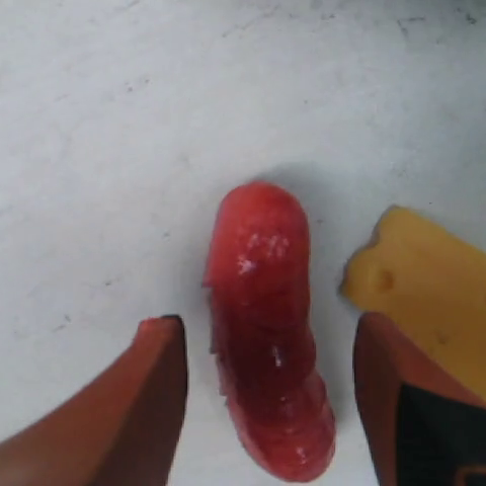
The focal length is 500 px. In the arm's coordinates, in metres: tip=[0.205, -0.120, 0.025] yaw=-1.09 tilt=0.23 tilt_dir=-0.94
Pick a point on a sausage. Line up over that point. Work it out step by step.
Sausage: pixel (262, 305)
Going straight down, the gripper lands at: (266, 336)
Gap right in the image ≈ 0.000 m
Gap up in the image ≈ 0.008 m
Image right, in the arm's axes = (cos(yaw), sin(yaw)) = (cos(-1.09), sin(-1.09)) = (0.462, -0.887)
Image up, in the arm's axes = (-sin(yaw), cos(yaw)) = (0.887, 0.462)
Move = gap right × image right + gap up × image up = 0.000 × (0.462, -0.887) + 0.008 × (0.887, 0.462) = (0.007, 0.004) m
New position = tip + move = (0.205, -0.120) + (0.007, 0.004) = (0.212, -0.116) m
Distance to move = √(0.007² + 0.004²) = 0.008 m
Lined up before the move (within 0.02 m)? 0.008 < 0.02, so yes
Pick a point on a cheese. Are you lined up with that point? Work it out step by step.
Cheese: pixel (475, 319)
Going straight down, the gripper lands at: (266, 336)
Gap right in the image ≈ 0.055 m
Gap up in the image ≈ 0.002 m
Image right, in the arm's axes = (cos(yaw), sin(yaw)) = (cos(-1.09), sin(-1.09)) = (0.462, -0.887)
Image up, in the arm's axes = (-sin(yaw), cos(yaw)) = (0.887, 0.462)
Move = gap right × image right + gap up × image up = 0.055 × (0.462, -0.887) + 0.002 × (0.887, 0.462) = (0.027, -0.048) m
New position = tip + move = (0.205, -0.120) + (0.027, -0.048) = (0.232, -0.168) m
Distance to move = √(0.027² + (-0.048)²) = 0.055 m
Lined up (within 0.02 m)? 0.055 ≥ 0.02, so no
